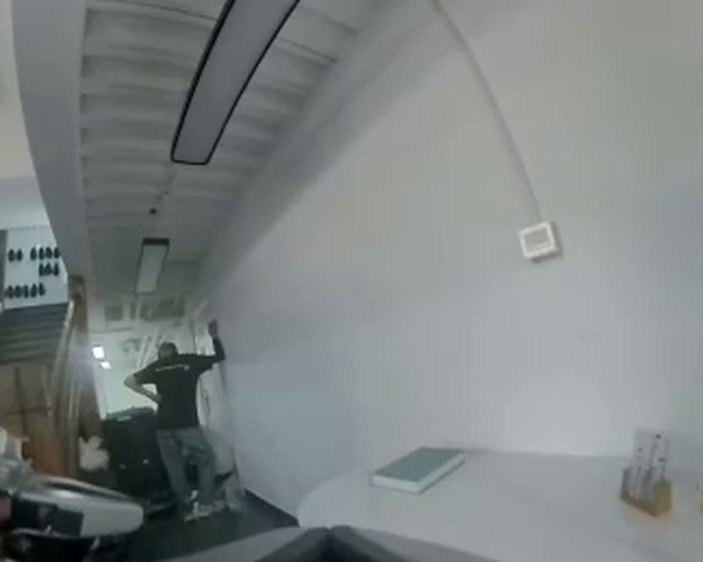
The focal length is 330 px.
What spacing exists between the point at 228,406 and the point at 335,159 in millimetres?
2471

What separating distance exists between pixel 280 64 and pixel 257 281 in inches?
53.67

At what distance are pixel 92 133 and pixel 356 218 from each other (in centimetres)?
159.4

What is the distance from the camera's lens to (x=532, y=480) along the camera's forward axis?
2.067ft

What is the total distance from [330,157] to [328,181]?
0.12 metres

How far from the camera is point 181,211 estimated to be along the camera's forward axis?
2598mm

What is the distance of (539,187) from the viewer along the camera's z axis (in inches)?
34.21

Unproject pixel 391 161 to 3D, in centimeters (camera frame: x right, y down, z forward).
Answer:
(15.9, -47.3, 131.3)

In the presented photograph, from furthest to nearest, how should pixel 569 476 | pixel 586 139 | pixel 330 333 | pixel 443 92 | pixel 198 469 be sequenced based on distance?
pixel 198 469, pixel 330 333, pixel 443 92, pixel 586 139, pixel 569 476

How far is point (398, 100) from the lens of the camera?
128.7 centimetres

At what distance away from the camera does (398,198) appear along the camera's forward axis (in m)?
1.28

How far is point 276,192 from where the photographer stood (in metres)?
2.07

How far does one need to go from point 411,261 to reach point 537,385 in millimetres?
605

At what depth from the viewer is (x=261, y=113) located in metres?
1.88

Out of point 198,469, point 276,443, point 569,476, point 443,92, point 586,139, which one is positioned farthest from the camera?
point 198,469

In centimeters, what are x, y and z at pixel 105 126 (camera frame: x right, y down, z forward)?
(-133.5, -94.8, 155.3)

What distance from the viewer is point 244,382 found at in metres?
2.54

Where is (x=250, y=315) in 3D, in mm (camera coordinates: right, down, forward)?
(-759, 245, 2388)

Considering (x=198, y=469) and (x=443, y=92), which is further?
(x=198, y=469)

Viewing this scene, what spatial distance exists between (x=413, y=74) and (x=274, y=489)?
2.68m

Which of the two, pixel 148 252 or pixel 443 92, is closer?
pixel 443 92

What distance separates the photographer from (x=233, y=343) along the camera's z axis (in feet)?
8.92

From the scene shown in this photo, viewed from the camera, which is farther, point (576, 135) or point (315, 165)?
point (315, 165)
